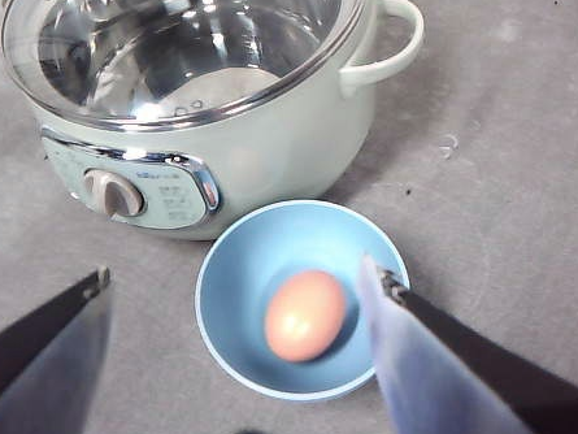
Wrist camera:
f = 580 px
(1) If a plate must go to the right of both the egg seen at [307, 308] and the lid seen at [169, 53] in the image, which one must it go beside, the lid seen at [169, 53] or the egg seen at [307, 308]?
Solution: The egg.
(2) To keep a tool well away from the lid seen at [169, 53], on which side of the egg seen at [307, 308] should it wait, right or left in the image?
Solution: Right.
